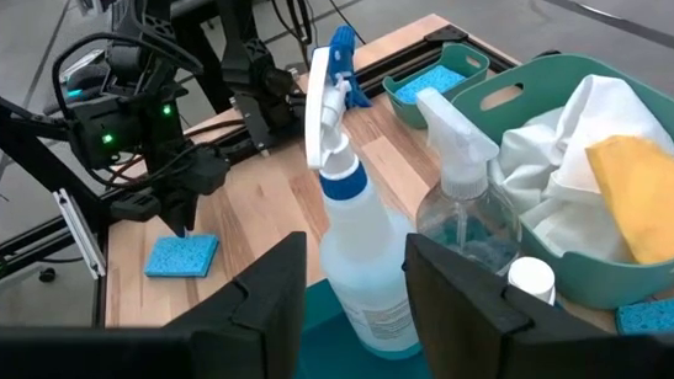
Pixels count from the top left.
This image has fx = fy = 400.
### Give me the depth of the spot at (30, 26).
403.7 cm

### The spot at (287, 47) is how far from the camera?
242.4 cm

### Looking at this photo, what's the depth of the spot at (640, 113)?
42.2 cm

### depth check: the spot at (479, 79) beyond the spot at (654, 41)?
no

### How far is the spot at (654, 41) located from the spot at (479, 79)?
185.0 cm

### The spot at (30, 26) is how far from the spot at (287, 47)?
348.6 cm

